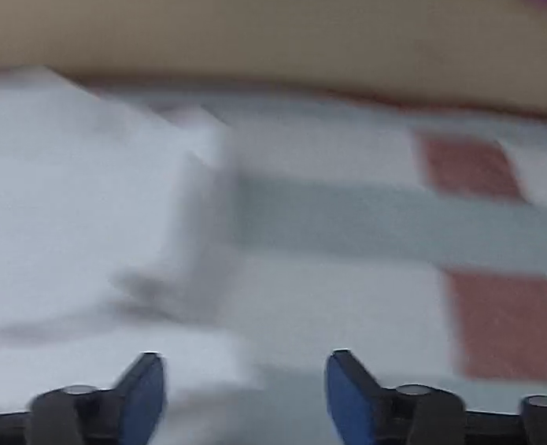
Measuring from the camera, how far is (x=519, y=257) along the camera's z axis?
12.16 inches

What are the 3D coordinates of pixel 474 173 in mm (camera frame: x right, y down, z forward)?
(128, -31, 360)

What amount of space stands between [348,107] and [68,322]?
25.0cm

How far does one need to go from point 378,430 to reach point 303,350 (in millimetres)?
166

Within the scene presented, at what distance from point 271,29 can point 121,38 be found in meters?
0.110

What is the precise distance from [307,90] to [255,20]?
0.210 ft

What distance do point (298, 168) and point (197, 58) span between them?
0.416 ft

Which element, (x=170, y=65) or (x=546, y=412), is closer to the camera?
(x=546, y=412)

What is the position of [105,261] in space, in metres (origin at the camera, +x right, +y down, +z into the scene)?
(-0.078, 0.018, 0.266)

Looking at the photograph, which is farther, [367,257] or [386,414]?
[367,257]

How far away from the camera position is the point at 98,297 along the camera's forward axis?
9.86 inches

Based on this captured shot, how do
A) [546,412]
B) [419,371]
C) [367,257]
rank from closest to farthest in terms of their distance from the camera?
[546,412], [419,371], [367,257]

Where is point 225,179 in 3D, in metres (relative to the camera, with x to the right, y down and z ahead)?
(-0.028, -0.025, 0.343)

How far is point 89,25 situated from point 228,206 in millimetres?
187

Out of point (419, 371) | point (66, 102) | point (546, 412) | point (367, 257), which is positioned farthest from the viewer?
point (66, 102)

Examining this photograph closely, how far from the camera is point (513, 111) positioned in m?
0.421

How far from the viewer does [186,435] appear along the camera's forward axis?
22.1cm

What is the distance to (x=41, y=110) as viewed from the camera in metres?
0.367

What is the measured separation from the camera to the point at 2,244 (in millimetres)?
273

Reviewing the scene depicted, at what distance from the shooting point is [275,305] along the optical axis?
0.910 feet

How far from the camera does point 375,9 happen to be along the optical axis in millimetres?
378

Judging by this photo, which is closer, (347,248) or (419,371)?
(419,371)

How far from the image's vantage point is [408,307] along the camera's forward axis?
28.1 cm
